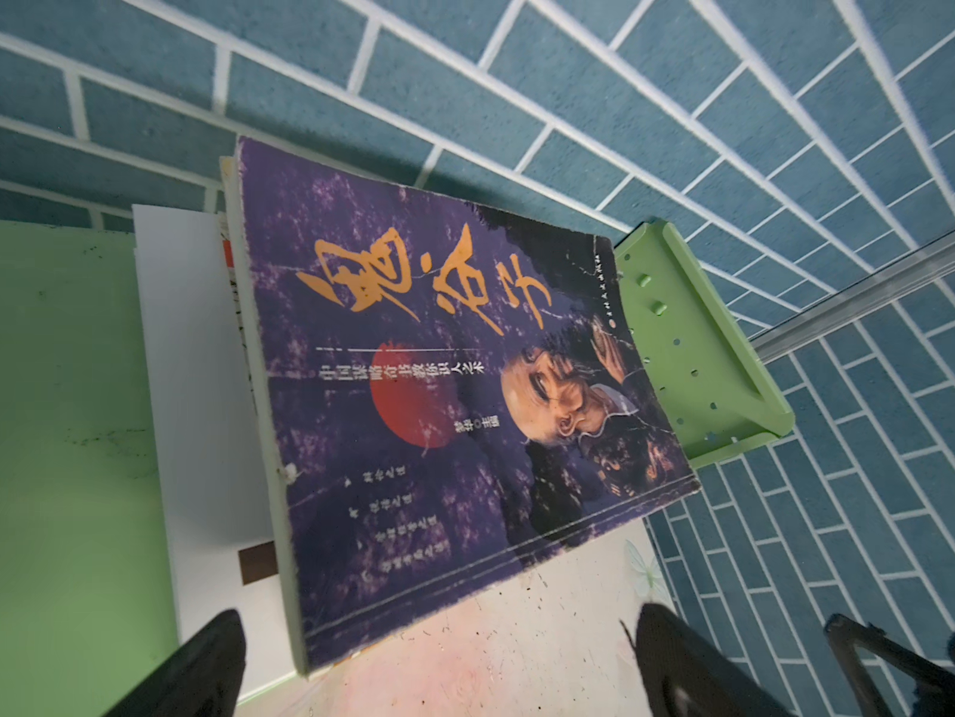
The Euclidean distance from the gripper fingertips to the purple book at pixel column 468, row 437 is 6.3cm.
